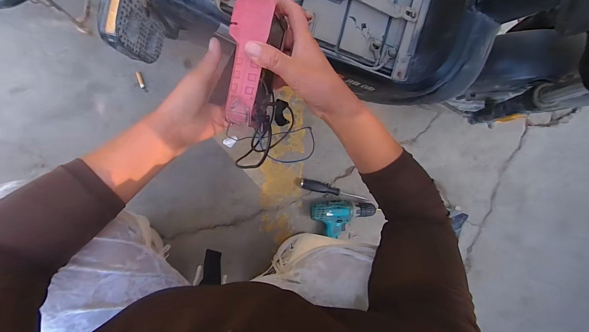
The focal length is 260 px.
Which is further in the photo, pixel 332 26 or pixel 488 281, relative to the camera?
pixel 488 281

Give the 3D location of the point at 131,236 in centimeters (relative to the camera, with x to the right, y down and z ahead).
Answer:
(-25.6, 11.1, 40.6)

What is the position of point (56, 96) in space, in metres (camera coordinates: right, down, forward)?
(-0.583, -0.169, 0.633)

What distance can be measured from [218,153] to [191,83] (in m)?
0.405

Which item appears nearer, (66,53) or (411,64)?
(411,64)

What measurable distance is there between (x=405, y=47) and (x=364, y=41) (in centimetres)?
6.9

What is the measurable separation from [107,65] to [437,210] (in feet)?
2.634

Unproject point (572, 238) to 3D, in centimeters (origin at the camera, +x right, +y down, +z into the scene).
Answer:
(91.9, 23.8, 85.2)

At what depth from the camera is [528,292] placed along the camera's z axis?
0.852 meters

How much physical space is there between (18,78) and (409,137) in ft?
3.410

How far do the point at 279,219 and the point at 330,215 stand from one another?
146 millimetres

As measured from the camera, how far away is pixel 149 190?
26.24 inches

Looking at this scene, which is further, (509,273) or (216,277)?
(509,273)

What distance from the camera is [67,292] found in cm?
32.6

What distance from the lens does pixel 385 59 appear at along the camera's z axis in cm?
44.3

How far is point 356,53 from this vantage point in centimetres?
43.8

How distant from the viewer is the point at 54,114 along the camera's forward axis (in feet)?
2.058

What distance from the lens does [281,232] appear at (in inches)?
28.98

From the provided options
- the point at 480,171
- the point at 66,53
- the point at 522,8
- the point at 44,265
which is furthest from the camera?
the point at 480,171

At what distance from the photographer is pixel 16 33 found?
2.025 feet

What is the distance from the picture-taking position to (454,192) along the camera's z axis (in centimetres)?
84.9

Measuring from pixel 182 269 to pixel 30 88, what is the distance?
57.9 cm

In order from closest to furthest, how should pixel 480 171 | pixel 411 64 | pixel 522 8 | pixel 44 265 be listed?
pixel 44 265 → pixel 522 8 → pixel 411 64 → pixel 480 171
